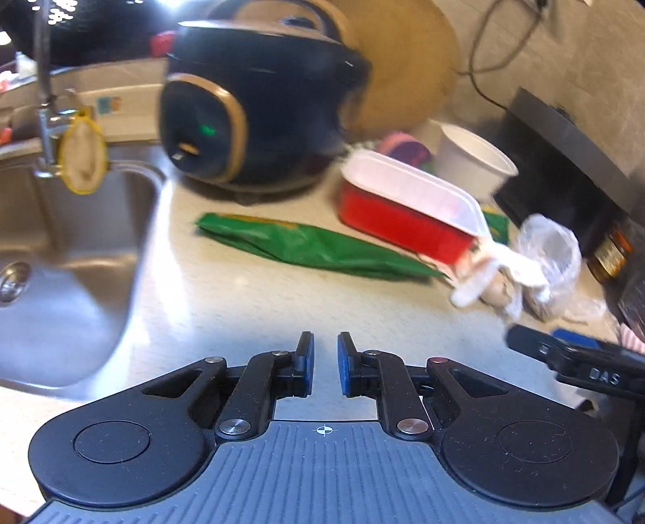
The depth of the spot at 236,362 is 20 cm.
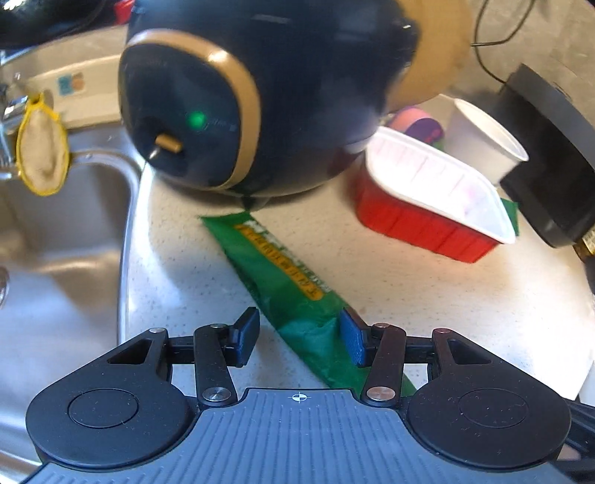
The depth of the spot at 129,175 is 25 cm.
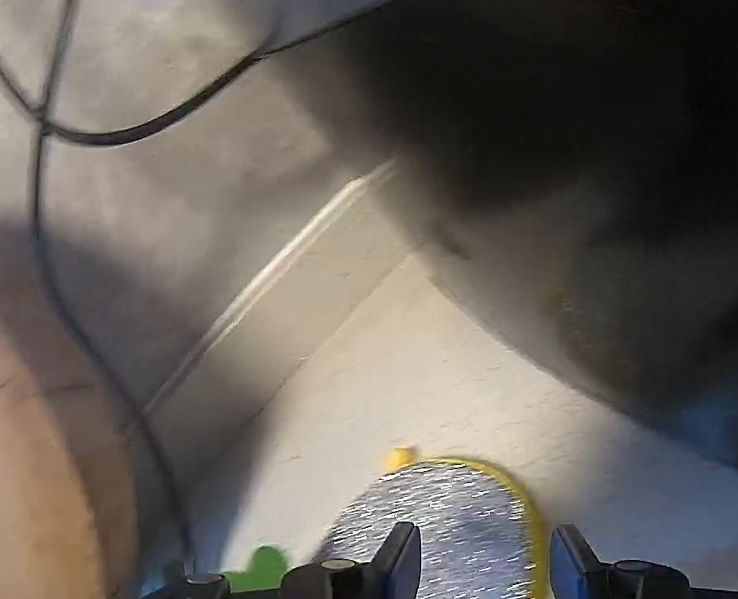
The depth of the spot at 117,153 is 32 cm.
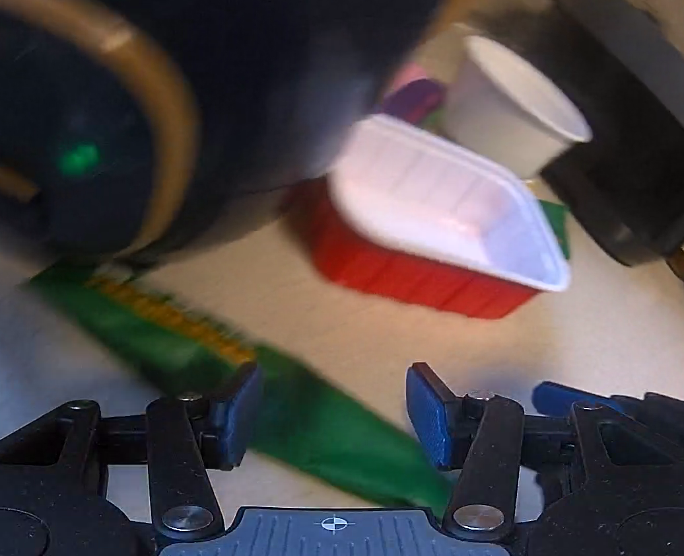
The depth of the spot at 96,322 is 18 cm.
